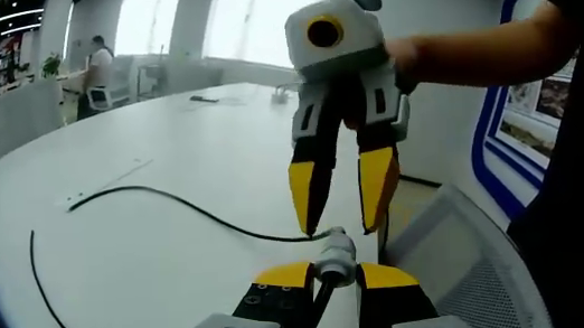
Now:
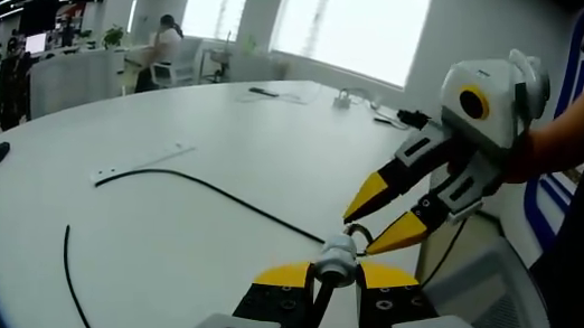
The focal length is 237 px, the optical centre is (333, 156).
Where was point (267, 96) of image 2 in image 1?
[208, 103]
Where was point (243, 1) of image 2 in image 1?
[173, 11]
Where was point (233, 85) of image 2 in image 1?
[173, 97]
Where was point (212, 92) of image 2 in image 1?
[155, 106]
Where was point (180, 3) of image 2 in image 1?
[112, 22]
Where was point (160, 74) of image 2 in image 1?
[98, 98]
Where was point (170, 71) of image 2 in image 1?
[105, 94]
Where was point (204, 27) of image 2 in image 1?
[136, 43]
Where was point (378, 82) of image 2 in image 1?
hidden
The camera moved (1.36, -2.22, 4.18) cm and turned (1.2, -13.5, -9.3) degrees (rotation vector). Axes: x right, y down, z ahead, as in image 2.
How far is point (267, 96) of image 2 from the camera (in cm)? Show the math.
Same point in image 1: (208, 103)
Lens distortion: too large to triangulate
Estimated depth ≈ 119.9 cm
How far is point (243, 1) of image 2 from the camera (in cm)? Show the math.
Same point in image 1: (173, 11)
Lens distortion: too large to triangulate
Estimated depth ≈ 280.8 cm
